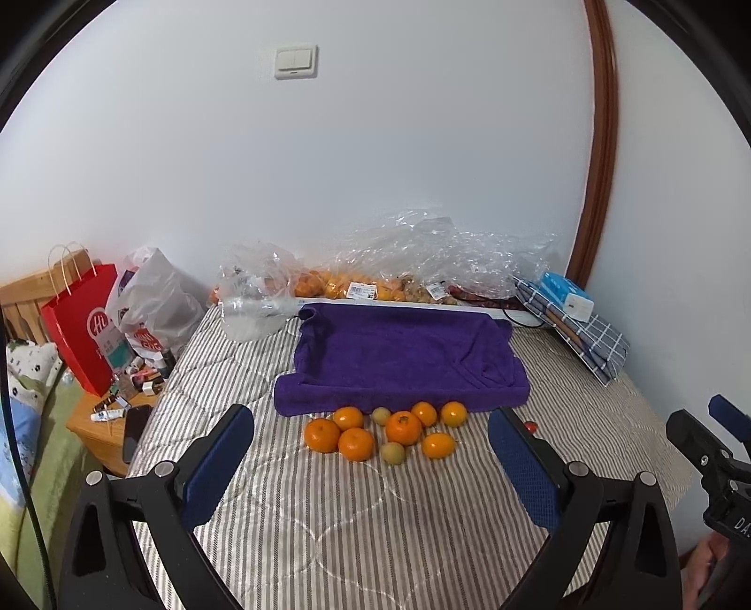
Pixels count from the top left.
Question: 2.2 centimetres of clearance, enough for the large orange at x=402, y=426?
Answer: no

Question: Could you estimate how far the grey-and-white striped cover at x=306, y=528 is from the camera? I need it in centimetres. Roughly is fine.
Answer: I'd say 23 centimetres.

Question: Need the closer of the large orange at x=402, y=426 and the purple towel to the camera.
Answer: I'd say the large orange.

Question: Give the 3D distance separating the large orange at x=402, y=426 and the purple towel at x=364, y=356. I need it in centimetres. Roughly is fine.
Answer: Straight line: 16 centimetres.

